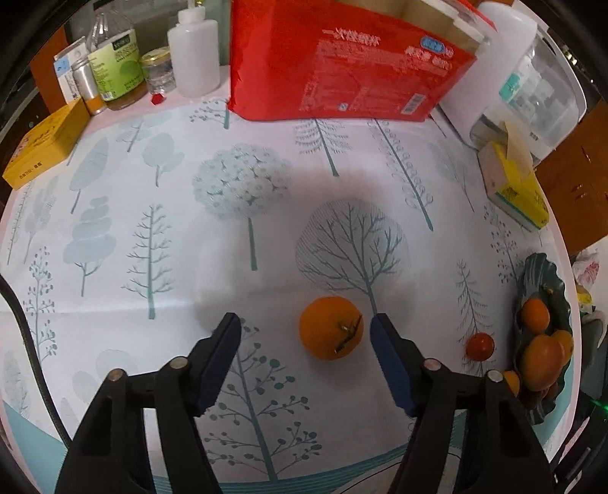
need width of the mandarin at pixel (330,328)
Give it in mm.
39 millimeters
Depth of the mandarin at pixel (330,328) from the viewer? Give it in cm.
12.6 centimeters
